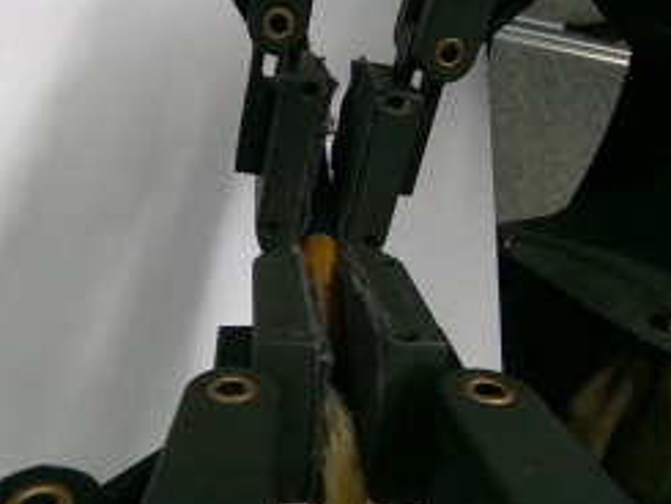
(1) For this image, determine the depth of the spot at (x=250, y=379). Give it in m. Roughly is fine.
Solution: 0.07 m
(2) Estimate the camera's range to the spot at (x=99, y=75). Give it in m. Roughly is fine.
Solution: 0.26 m
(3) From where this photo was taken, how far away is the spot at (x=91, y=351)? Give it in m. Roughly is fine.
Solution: 0.20 m
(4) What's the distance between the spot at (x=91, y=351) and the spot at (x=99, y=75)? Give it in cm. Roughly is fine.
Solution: 13 cm
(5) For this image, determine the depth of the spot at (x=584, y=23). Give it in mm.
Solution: 1355 mm
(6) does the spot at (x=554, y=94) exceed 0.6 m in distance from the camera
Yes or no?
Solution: yes
